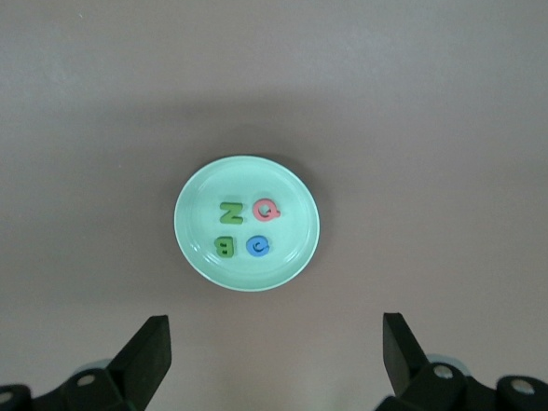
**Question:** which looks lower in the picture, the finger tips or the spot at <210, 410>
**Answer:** the spot at <210, 410>

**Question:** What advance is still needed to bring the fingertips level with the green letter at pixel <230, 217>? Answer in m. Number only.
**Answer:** 0.344

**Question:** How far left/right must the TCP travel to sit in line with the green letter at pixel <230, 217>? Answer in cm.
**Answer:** left: 8.4

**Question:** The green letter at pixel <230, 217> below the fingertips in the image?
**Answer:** no

